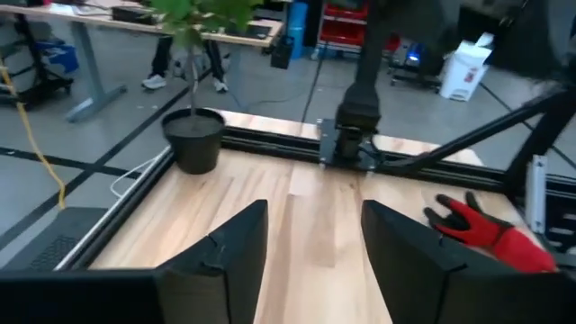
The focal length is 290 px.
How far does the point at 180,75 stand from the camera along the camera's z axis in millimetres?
3071

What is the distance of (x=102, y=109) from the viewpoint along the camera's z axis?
245.2cm

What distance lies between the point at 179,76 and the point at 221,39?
4.835ft

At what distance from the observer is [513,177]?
621mm

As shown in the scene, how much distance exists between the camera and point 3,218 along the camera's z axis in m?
1.449

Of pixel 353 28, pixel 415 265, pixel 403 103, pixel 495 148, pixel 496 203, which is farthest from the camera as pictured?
pixel 353 28

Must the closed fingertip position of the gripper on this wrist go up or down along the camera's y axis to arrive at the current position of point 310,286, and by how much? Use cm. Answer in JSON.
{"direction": "down", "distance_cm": 15.4}

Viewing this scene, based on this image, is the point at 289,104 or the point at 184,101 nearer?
the point at 184,101

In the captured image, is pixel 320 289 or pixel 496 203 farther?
pixel 496 203

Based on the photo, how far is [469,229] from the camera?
49.4 centimetres

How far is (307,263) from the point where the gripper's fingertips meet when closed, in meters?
0.360

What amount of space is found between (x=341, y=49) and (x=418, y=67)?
3.831 feet

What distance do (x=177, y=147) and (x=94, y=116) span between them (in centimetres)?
229.5

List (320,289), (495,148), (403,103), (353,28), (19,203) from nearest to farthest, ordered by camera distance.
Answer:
(320,289) → (19,203) → (495,148) → (403,103) → (353,28)

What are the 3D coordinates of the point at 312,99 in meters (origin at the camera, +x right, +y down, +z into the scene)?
(0.240, -0.700, 3.132)

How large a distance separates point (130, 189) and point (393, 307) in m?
0.534

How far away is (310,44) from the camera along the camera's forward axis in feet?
14.252

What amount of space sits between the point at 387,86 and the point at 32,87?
361.5 cm

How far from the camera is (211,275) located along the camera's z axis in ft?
0.187

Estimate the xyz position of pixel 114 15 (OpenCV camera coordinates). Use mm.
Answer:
(-1106, -938, 1815)

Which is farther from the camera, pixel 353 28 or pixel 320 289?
pixel 353 28

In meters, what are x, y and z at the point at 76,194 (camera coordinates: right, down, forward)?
(-1.211, 0.171, 1.629)

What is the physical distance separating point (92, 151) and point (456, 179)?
2.172 metres

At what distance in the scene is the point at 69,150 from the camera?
1.947 m

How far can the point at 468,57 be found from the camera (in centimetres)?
334.1

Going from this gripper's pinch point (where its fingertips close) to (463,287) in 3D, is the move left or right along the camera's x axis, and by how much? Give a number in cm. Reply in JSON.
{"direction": "right", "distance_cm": 2.2}

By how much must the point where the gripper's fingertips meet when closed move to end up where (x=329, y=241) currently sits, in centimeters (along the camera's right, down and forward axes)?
(5.5, 10.9, 37.4)
